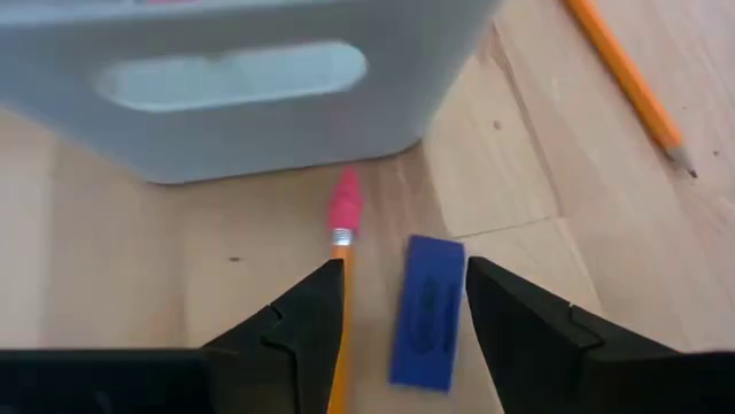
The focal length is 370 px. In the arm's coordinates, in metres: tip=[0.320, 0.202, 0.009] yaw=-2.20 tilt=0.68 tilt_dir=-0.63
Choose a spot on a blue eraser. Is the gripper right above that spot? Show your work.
Blue eraser: at (425, 346)
Spot straight below the gripper: (399, 281)
Gap right in the picture ≈ 0.008 m
Gap up in the picture ≈ -0.021 m
Picture right, in the arm's axes = (cos(yaw), sin(yaw)) = (cos(-2.20), sin(-2.20)) = (-0.589, -0.808)
Picture up, in the arm's axes = (-sin(yaw), cos(yaw)) = (0.808, -0.589)
Move = gap right * picture right + gap up * picture up = 0.008 * (-0.589, -0.808) + (-0.021) * (0.808, -0.589) = (-0.022, 0.006) m
New position = tip + move = (0.320, 0.202) + (-0.022, 0.006) = (0.298, 0.208) m
Length of the move = sqrt((-0.022)^2 + 0.006^2) = 0.023 m
Lined up (within 0.02 m)? 0.023 >= 0.02, so no
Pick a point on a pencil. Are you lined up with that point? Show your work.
Pencil: at (655, 116)
Spot straight below the gripper: (399, 281)
Gap right in the picture ≈ 0.110 m
Gap up in the picture ≈ 0.069 m
Picture right, in the arm's axes = (cos(yaw), sin(yaw)) = (cos(-2.20), sin(-2.20)) = (-0.589, -0.808)
Picture up, in the arm's axes = (-sin(yaw), cos(yaw)) = (0.808, -0.589)
Move = gap right * picture right + gap up * picture up = 0.110 * (-0.589, -0.808) + 0.069 * (0.808, -0.589) = (-0.009, -0.130) m
New position = tip + move = (0.320, 0.202) + (-0.009, -0.130) = (0.311, 0.072) m
Length of the move = sqrt((-0.009)^2 + (-0.130)^2) = 0.130 m
Lined up (within 0.02 m)? 0.130 >= 0.02, so no
